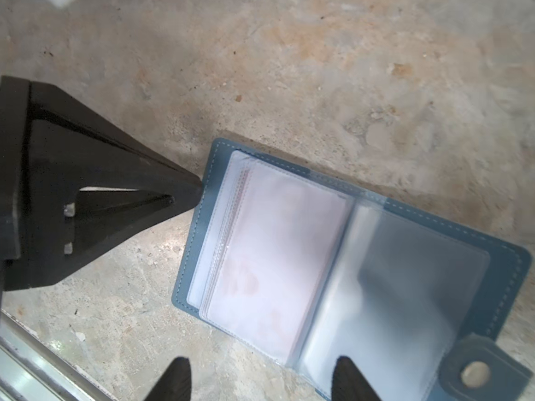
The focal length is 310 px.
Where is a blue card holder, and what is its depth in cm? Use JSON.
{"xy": [405, 300], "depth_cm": 15.2}
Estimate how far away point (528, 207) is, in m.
0.148
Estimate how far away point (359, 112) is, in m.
0.164
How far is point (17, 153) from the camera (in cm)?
9.2
